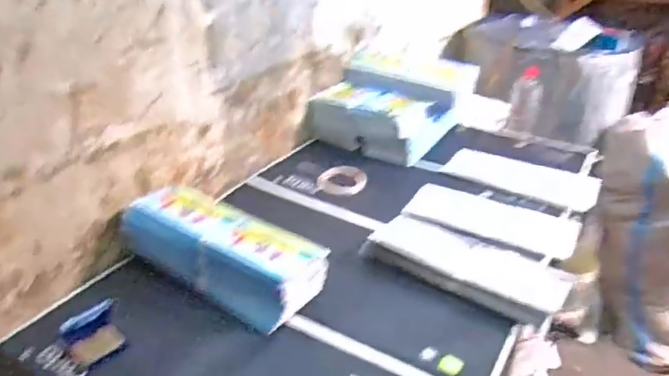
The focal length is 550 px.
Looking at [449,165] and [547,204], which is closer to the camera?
[547,204]

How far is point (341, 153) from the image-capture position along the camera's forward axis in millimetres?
1387

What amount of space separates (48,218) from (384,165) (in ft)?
2.45

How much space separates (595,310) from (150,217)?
65.34 inches

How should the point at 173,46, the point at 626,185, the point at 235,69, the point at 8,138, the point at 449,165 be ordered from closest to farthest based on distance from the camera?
the point at 8,138
the point at 173,46
the point at 235,69
the point at 449,165
the point at 626,185

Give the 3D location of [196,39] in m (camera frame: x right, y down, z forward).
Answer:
(-0.258, -0.278, 1.026)

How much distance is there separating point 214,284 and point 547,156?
36.89 inches

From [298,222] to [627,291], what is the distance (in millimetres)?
1420

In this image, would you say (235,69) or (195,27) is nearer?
(195,27)

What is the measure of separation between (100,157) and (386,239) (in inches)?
19.34

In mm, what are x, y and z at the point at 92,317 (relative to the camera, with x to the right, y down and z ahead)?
(-347, 186, 794)

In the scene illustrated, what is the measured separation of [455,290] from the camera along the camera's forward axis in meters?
0.87

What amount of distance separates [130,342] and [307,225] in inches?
14.36

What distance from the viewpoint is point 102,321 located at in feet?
2.62

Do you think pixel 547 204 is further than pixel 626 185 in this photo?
No

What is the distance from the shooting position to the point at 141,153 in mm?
958

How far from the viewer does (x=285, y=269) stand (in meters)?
0.83

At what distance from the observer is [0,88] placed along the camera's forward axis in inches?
28.81

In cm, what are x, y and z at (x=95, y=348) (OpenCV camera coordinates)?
(-33.0, 22.2, 76.6)

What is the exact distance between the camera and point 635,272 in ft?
6.10

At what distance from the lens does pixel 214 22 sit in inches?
41.51

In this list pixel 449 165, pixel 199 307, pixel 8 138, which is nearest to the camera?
pixel 8 138

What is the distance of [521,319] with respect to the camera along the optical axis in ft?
2.69
